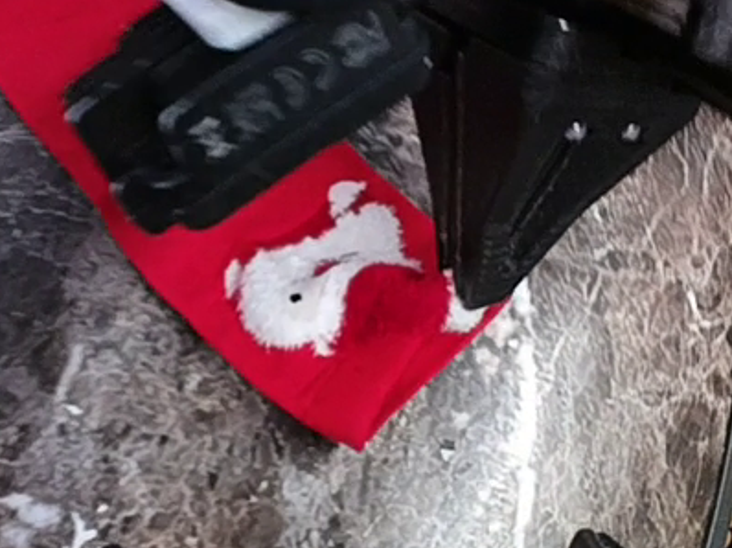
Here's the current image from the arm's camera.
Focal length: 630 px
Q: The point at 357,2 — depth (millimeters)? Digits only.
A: 80
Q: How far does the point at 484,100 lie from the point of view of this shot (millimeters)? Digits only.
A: 115
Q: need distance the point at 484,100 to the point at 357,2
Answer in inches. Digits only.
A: 1.7
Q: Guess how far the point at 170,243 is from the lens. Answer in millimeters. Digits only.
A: 183
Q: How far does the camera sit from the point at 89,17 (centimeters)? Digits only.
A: 20.9
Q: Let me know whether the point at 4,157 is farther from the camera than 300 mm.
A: no
